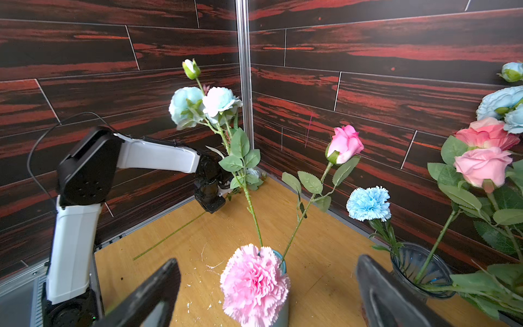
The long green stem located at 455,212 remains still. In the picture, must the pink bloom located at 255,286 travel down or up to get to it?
up
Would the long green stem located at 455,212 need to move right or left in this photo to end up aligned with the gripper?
left
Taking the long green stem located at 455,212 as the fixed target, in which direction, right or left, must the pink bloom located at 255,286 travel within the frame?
right
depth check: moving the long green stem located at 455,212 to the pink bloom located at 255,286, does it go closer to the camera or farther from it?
closer
